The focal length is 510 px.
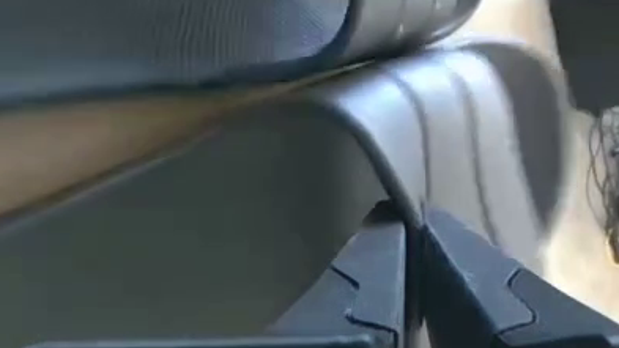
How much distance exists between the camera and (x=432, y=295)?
0.295 feet

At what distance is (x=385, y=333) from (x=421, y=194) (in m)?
0.055

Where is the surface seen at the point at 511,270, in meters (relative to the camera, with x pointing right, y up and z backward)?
(0.029, -0.014, -0.072)

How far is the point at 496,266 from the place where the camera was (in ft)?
0.241

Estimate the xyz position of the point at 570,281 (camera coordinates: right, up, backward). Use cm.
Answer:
(123.2, -50.7, -230.7)

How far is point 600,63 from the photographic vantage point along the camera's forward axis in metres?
2.162

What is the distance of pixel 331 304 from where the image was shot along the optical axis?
0.212 ft

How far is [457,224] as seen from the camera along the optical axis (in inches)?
3.57

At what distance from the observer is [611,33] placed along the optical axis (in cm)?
208.2

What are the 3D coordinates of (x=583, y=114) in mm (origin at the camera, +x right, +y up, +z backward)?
(1396, 302, -2437)

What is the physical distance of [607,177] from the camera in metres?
2.561

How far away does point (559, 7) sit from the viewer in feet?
7.271

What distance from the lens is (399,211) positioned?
96 millimetres

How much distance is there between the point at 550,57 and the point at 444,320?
98.35 inches
